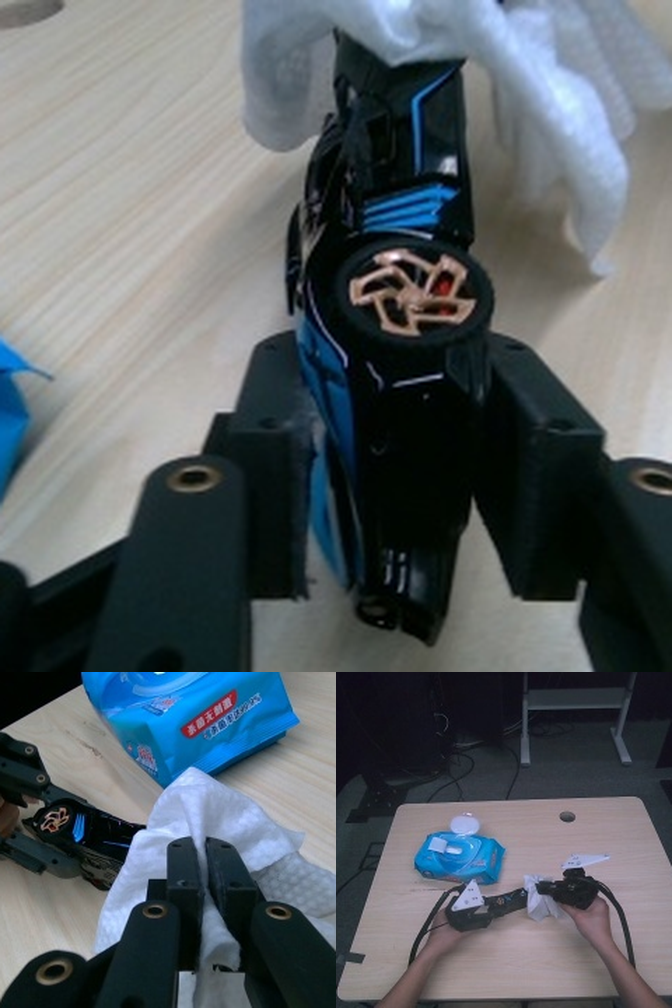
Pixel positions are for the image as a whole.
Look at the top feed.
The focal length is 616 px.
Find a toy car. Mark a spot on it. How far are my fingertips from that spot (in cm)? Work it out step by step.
Where the fingertips would meet: pixel (385, 379), depth ~ 11.4 cm
Toy car: pixel (385, 350), depth ~ 7.8 cm
Forward = object depth - fingertip depth = 7.8 - 11.4 = -3.6 cm
Right of the fingertips ~ -0.3 cm
Down from the fingertips ~ -0.6 cm
Straight-line distance = sqrt(forward**2 + right**2 + down**2) = sqrt((-3.6)**2 + (-0.3)**2 + (-0.6)**2) = 3.7 cm
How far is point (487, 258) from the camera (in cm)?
18.2
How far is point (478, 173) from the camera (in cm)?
21.2
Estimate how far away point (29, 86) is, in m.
0.292
